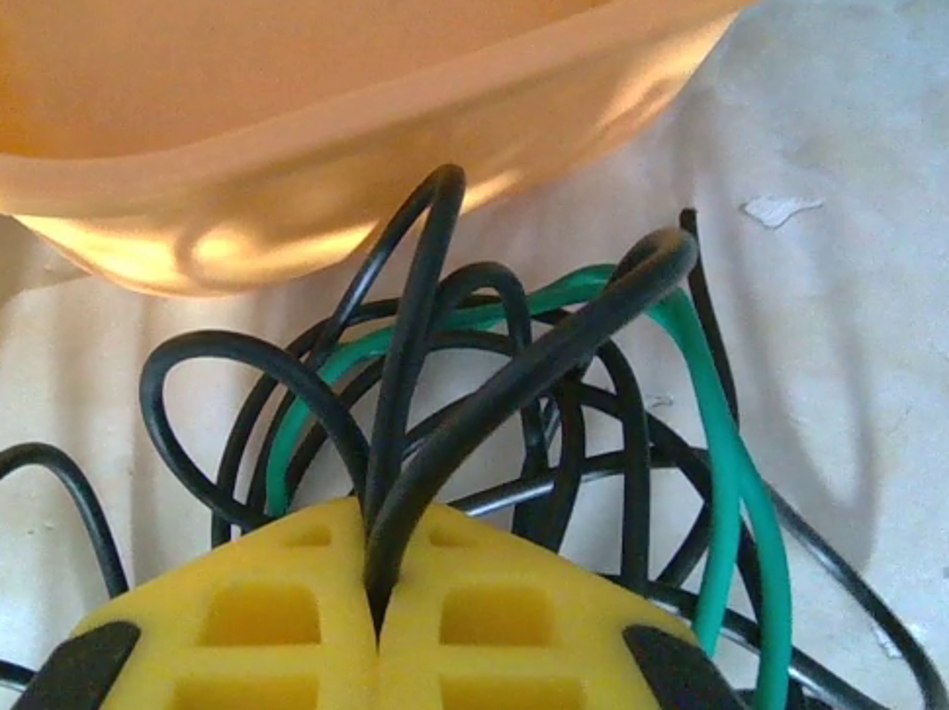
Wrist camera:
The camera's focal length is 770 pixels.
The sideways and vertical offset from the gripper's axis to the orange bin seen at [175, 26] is 4.6 centimetres left and 4.4 centimetres up.
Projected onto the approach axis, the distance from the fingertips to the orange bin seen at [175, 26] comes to 10.9 centimetres.
